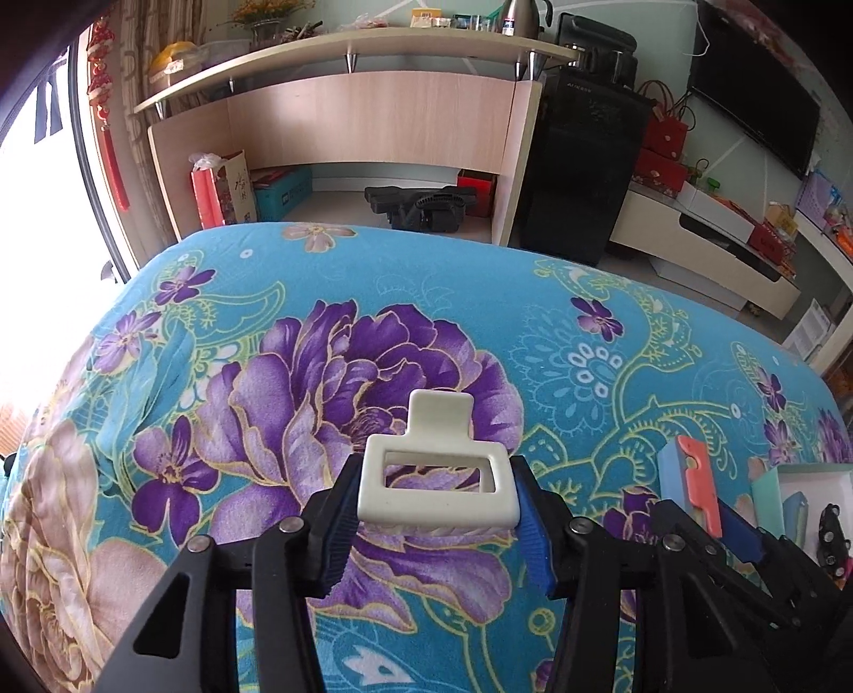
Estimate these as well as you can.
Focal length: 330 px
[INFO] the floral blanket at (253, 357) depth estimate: 7.5 in
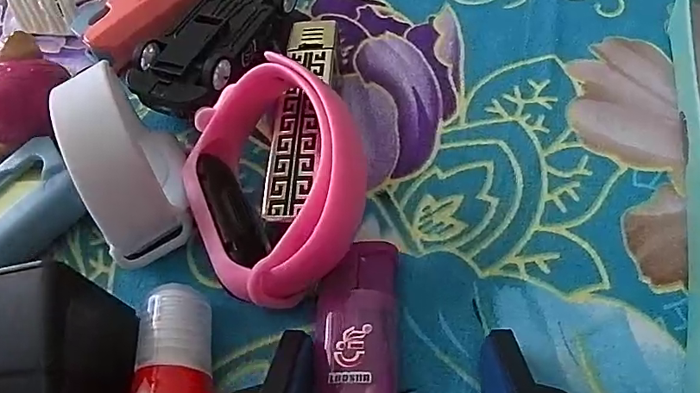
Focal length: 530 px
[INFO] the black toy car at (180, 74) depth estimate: 5.9 in
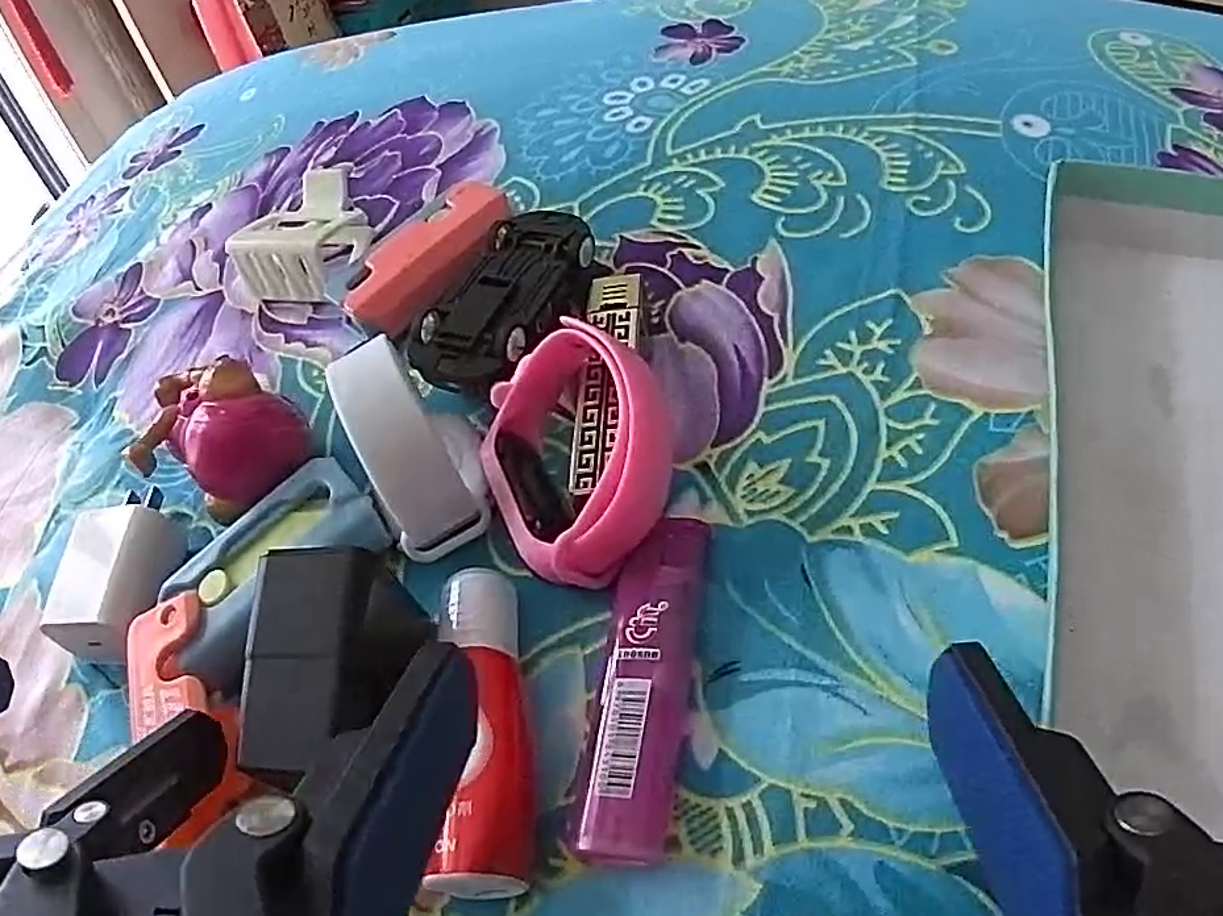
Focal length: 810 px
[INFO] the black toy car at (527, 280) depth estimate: 9.3 in
